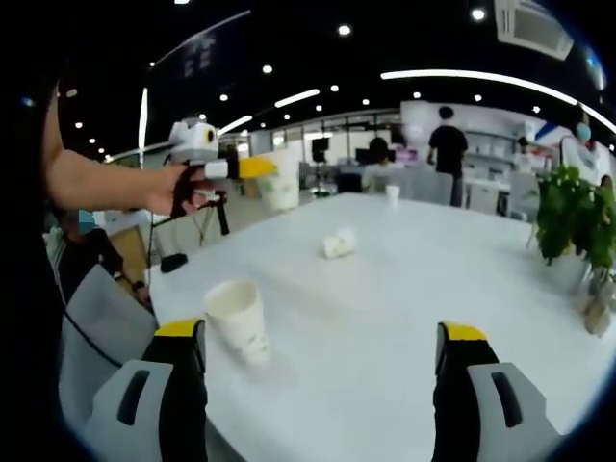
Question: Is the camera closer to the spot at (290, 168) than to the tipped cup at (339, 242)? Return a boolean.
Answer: True

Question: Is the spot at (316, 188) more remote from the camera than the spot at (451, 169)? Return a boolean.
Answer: True

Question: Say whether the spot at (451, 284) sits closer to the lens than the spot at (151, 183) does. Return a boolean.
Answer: False

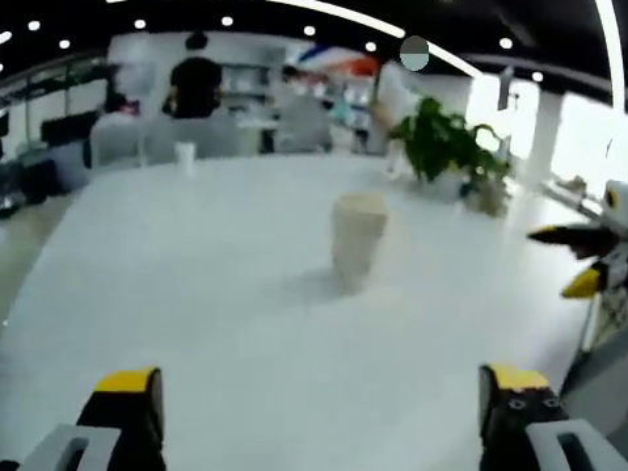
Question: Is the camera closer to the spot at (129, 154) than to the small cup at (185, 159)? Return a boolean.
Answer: False

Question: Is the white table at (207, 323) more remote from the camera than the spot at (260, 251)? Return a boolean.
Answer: False

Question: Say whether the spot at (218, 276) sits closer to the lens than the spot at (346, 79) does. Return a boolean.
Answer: True

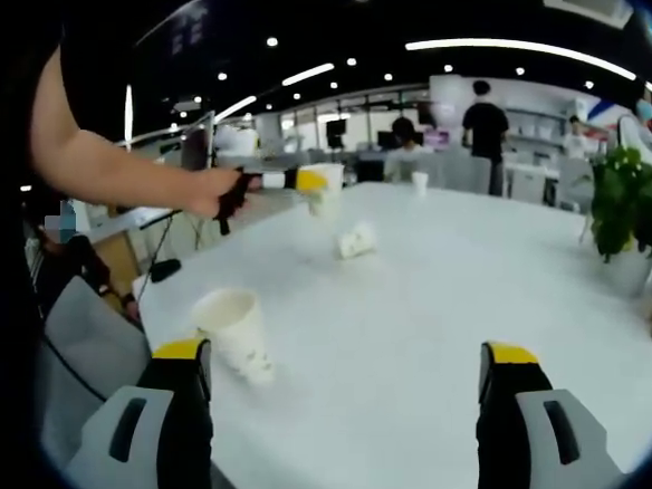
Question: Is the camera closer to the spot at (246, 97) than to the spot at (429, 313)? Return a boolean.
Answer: False

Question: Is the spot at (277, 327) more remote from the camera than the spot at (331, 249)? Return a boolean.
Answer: False

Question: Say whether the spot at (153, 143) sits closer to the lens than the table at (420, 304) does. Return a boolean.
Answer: False

